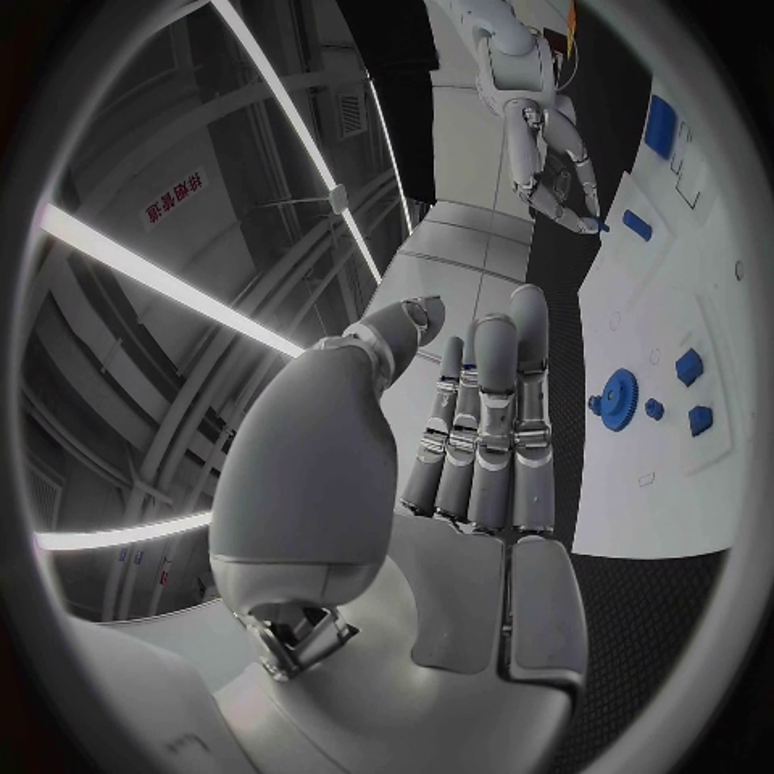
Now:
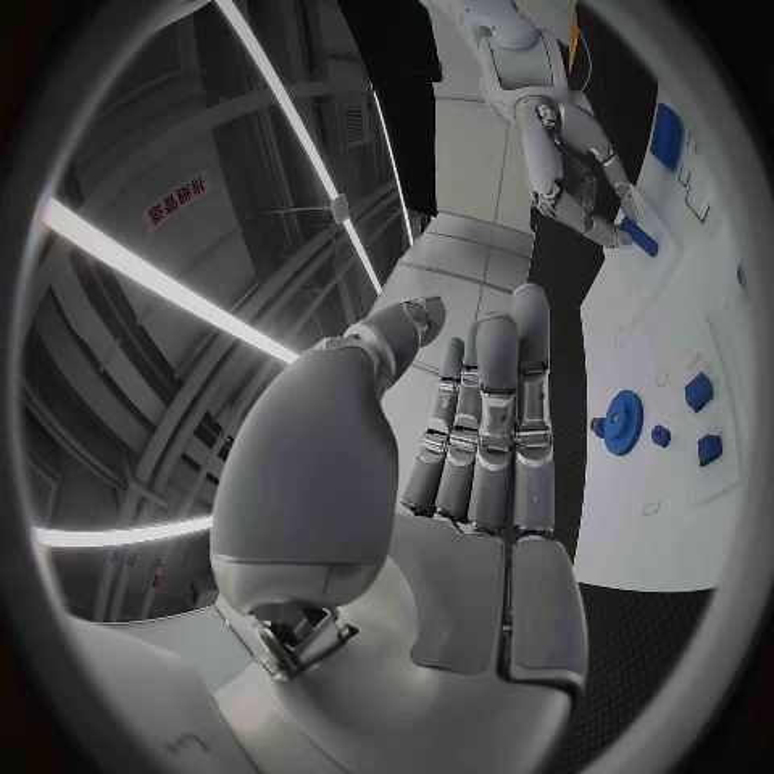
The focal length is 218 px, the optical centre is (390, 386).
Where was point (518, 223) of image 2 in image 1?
[517, 210]
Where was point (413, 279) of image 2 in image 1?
[413, 268]
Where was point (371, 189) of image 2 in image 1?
[369, 178]
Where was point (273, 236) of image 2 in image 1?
[271, 229]
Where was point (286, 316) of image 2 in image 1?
[286, 309]
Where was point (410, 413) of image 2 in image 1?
[410, 405]
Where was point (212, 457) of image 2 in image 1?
[215, 451]
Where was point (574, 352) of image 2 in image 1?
[573, 335]
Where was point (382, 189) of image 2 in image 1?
[381, 178]
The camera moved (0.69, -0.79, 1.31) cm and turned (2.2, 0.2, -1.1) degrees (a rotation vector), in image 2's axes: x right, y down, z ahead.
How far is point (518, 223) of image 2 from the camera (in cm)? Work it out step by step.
Same point in image 1: (517, 210)
Lens distortion: too large to triangulate
Estimated depth ≈ 170.1 cm
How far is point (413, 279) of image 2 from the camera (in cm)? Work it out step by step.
Same point in image 1: (413, 268)
Lens distortion: too large to triangulate
Estimated depth ≈ 191.1 cm
